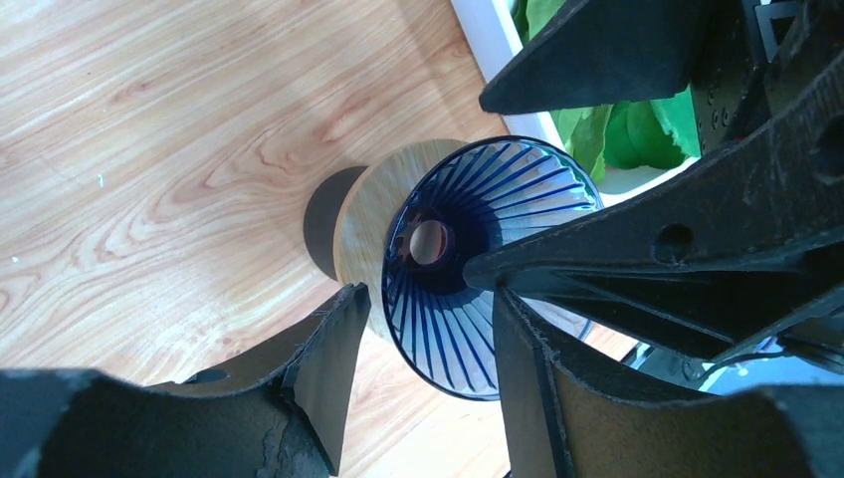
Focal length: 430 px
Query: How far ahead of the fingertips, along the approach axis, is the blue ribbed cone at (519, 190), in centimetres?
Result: about 4.9 centimeters
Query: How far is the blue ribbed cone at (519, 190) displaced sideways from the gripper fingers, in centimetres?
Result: right by 3.8 centimeters
